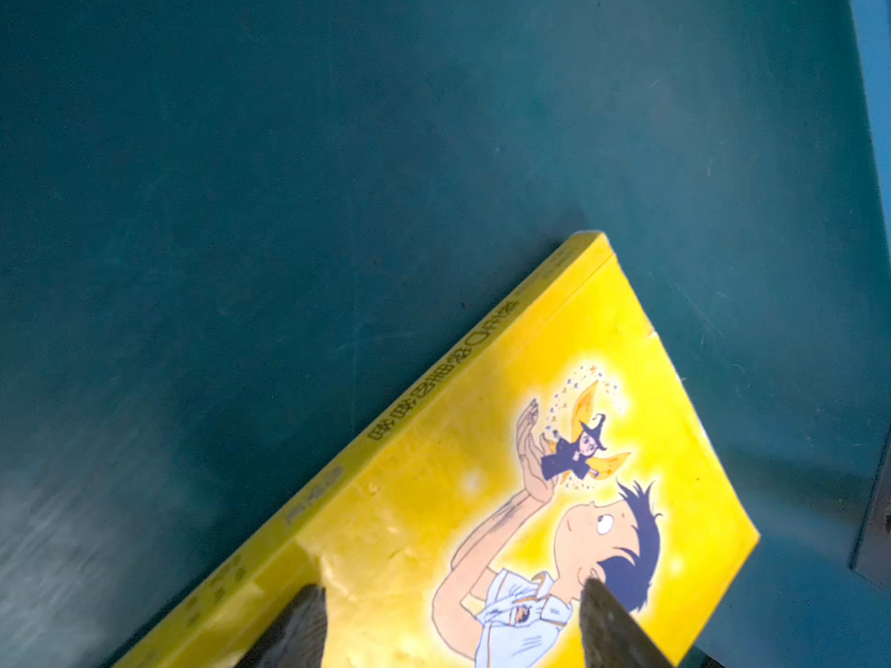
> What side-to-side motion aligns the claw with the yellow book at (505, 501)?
0.6 inches right
